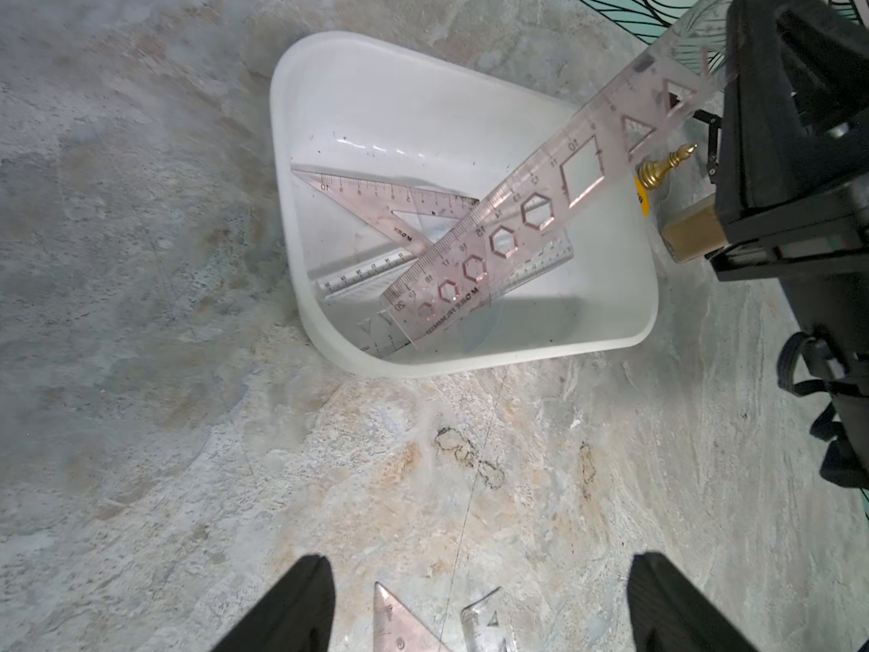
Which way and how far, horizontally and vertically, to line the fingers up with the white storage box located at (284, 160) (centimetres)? Left: 8.1 centimeters, then up: 7.7 centimeters
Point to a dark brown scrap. This photo doesn't show any dark brown scrap.
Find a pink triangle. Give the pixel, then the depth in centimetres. (405, 645), 21.5 centimeters
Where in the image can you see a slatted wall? I can't see the slatted wall here.
